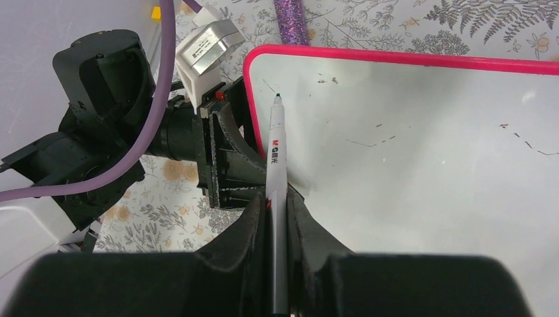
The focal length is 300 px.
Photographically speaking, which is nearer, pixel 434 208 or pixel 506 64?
pixel 506 64

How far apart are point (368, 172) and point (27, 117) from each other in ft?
1.82

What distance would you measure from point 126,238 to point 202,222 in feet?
0.56

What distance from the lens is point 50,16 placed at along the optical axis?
0.47 meters

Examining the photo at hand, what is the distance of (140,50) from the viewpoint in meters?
0.25

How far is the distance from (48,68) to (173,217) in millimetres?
325

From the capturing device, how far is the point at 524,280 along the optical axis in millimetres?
253

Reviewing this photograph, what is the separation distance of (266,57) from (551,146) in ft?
0.63

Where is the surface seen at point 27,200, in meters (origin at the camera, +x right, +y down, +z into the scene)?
(-0.184, 0.031, 0.215)

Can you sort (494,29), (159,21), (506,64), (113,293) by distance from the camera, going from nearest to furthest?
1. (113,293)
2. (506,64)
3. (494,29)
4. (159,21)

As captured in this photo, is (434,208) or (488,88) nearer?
(488,88)

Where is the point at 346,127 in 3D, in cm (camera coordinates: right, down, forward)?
(5.2, -2.4, 23.4)

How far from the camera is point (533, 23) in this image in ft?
1.18

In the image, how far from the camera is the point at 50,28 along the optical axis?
0.48 m

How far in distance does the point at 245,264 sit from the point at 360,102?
175mm

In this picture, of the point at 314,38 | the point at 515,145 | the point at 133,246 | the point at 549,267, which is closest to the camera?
the point at 515,145

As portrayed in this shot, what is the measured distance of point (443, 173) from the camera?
0.723ft

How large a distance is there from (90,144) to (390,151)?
0.25 metres

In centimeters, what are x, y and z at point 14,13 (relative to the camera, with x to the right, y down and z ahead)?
(-38.7, -21.2, 43.6)

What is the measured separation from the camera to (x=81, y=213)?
0.817 feet

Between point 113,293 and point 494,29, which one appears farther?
point 494,29

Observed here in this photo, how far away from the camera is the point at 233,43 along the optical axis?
0.24 metres

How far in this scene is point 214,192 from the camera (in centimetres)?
27.1
